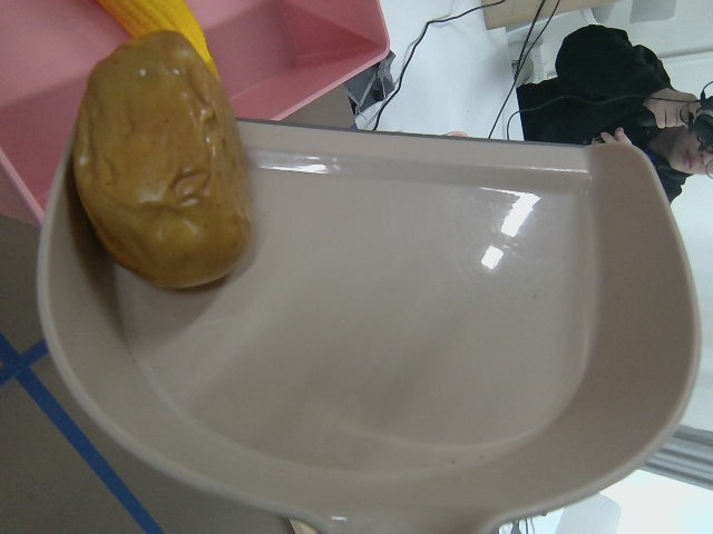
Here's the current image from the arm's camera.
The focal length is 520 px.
Q1. Do you think the spot at pixel 466,516 or the spot at pixel 79,53 is closer to the camera?
A1. The spot at pixel 466,516.

Q2. Do you have the bin in sight?
A2. Yes.

Q3. How far is the spot at pixel 79,225 from me, looking through this camera?
A3. ~194 mm.

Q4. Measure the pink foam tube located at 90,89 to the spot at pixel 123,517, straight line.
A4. Not visible.

